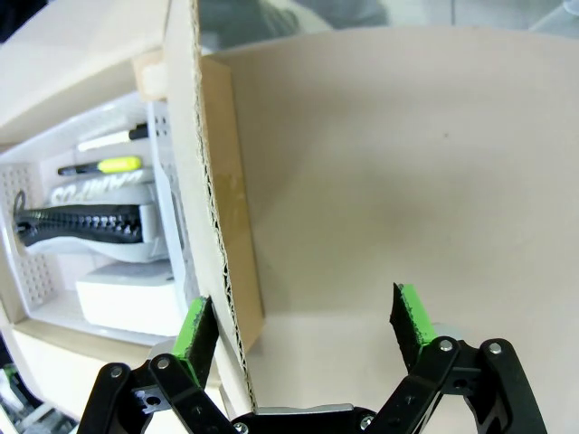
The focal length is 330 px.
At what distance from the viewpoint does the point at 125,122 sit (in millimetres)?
300

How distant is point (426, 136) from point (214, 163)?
17.3 centimetres

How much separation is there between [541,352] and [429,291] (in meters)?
0.161

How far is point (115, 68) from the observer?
20.7 cm

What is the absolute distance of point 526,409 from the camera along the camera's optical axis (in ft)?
0.199

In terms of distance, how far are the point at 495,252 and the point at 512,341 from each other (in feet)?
0.340

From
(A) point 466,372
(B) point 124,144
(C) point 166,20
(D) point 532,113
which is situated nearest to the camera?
(A) point 466,372

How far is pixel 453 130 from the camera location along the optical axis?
243mm

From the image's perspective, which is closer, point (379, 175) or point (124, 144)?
point (379, 175)

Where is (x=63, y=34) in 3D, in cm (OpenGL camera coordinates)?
(-20.4, 17.0, -21.0)

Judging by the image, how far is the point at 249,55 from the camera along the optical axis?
0.272m

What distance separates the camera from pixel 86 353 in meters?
0.276

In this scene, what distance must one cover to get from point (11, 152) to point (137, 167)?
0.195m

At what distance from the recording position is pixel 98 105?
0.875ft

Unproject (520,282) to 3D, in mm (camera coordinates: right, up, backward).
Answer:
(216, -56, -252)

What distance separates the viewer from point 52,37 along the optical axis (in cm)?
21.5

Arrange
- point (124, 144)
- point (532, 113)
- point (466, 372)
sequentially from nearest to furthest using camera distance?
point (466, 372), point (532, 113), point (124, 144)

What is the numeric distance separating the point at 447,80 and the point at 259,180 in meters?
0.189

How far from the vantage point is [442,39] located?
0.743 ft

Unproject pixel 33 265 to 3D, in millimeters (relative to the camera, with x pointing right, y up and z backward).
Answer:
(-371, -61, -369)

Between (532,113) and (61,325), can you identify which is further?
(61,325)

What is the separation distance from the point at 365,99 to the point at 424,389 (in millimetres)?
235

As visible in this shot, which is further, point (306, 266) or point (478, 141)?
point (306, 266)
